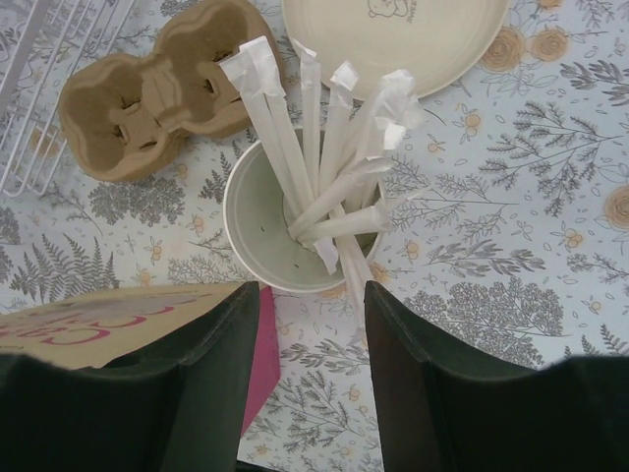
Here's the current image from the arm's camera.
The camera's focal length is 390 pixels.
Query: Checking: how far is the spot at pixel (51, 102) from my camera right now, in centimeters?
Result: ~43.8 cm
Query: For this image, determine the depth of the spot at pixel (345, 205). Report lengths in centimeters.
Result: ~23.1 cm
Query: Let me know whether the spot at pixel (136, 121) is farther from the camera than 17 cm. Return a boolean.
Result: true
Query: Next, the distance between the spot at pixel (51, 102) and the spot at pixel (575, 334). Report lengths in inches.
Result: ~23.9 in
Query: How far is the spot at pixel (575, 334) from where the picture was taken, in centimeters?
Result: ~36.1 cm
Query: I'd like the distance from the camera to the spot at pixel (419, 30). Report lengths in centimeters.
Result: ~35.0 cm
